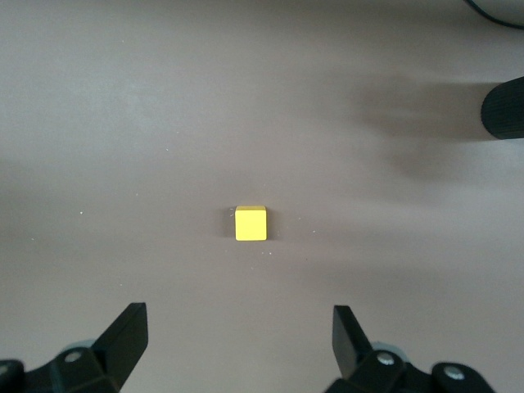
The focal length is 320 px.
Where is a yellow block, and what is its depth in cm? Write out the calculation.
Location: (250, 217)
Endpoints: (250, 206), (250, 240)
Apparent span = 240 − 206 = 34 px
True span ≈ 5.4 cm
Distance from the camera = focal length × true span ÷ apparent span = 320 × 5.4 ÷ 34 = 50.8 cm
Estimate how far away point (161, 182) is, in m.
0.55
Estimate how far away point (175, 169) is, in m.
0.55
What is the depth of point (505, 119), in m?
0.48
